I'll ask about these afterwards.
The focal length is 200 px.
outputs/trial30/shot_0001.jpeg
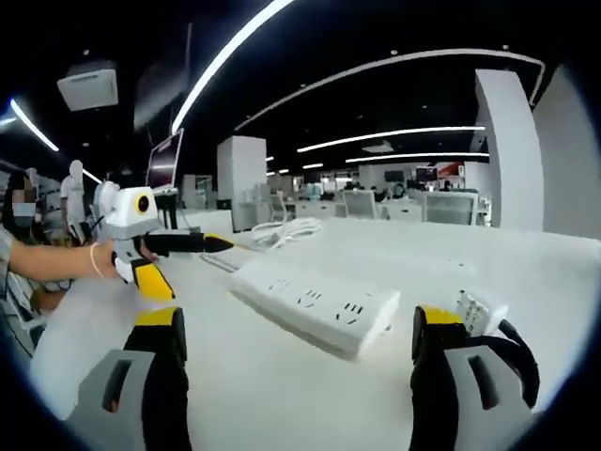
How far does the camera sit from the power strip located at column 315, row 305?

Approx. 0.18 m.

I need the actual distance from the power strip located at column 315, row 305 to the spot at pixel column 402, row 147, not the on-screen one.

Approx. 5.32 m.

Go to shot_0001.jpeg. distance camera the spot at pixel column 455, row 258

Approx. 0.31 m.

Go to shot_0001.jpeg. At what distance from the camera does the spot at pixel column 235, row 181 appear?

Approx. 4.21 m.

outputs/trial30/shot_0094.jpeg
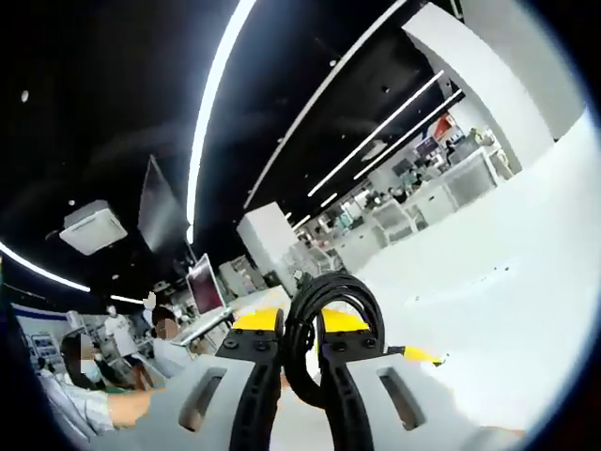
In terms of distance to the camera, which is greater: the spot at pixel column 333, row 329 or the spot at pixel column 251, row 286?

The spot at pixel column 251, row 286.

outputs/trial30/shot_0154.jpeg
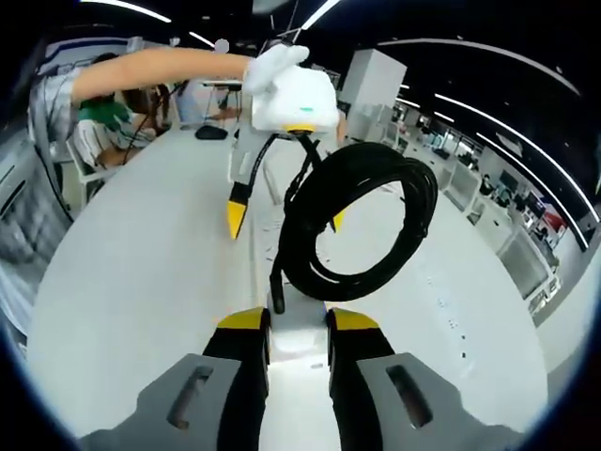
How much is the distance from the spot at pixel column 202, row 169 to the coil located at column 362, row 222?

Approx. 0.34 m.

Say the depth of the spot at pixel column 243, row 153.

Approx. 0.19 m.

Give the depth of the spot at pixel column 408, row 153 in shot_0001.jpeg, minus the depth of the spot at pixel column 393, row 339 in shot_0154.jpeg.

4.07 m.

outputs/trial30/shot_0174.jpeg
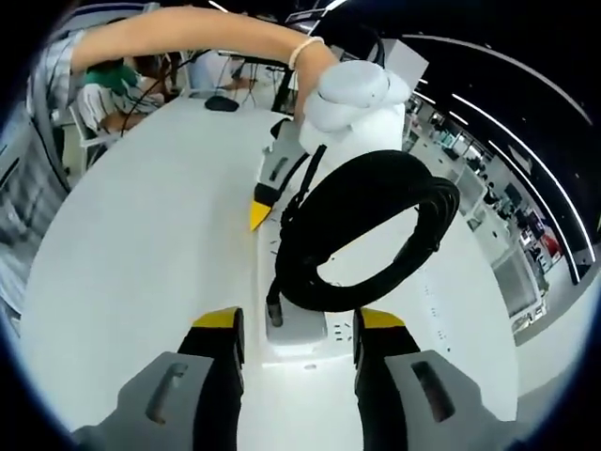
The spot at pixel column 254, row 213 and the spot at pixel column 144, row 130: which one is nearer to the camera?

The spot at pixel column 254, row 213.

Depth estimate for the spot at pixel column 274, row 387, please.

Approx. 0.14 m.

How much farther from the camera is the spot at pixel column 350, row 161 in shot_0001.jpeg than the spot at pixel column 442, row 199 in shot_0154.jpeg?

4.07 m.

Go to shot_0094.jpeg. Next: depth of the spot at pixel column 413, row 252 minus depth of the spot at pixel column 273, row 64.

Approx. -1.01 m.

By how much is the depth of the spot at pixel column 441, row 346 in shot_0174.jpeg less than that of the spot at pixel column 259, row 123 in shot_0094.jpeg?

2.28 m.

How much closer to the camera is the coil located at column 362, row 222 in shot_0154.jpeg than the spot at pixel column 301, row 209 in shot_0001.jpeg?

2.63 m.

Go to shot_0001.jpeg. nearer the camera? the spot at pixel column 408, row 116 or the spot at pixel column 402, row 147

The spot at pixel column 408, row 116.

